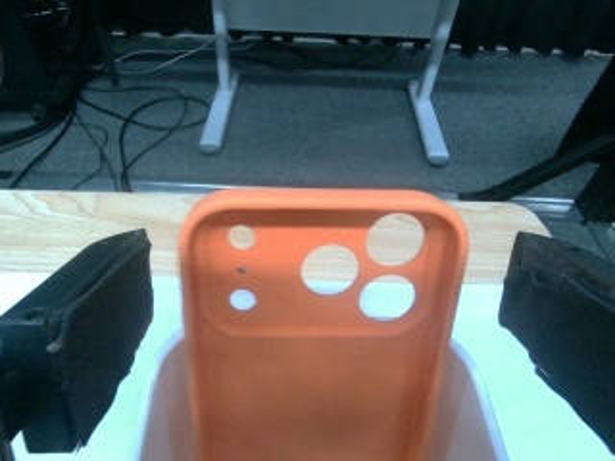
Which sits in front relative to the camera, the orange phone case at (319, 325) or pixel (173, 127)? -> the orange phone case at (319, 325)
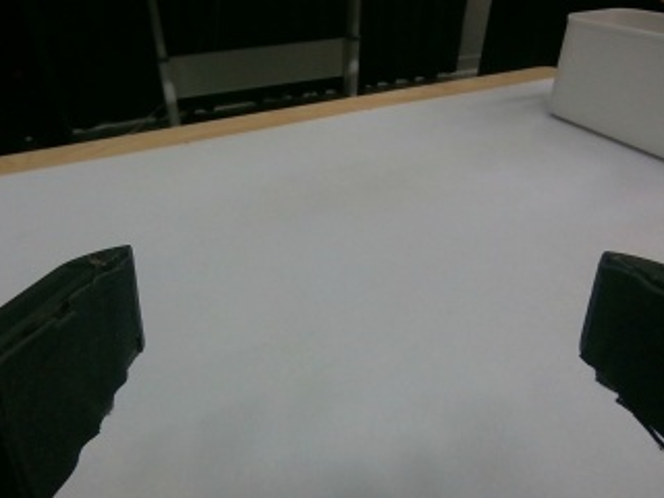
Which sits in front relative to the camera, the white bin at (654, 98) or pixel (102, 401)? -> pixel (102, 401)
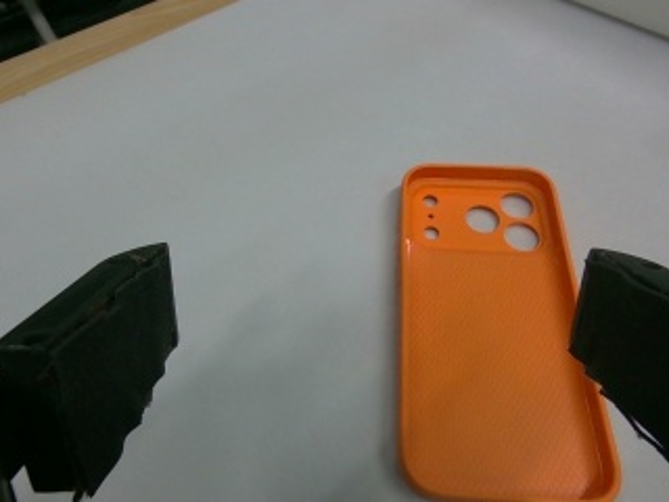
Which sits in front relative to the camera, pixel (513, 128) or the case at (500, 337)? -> the case at (500, 337)
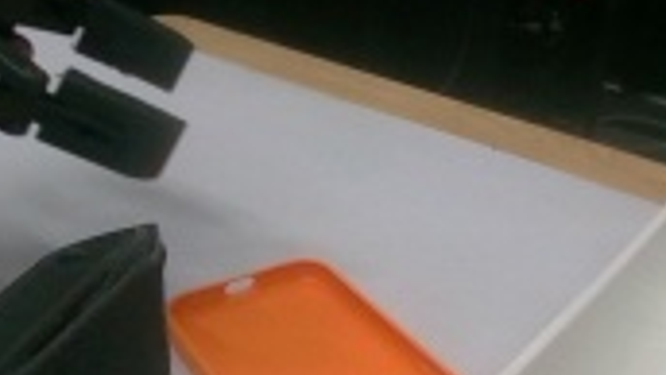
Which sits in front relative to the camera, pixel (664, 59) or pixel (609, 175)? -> pixel (609, 175)
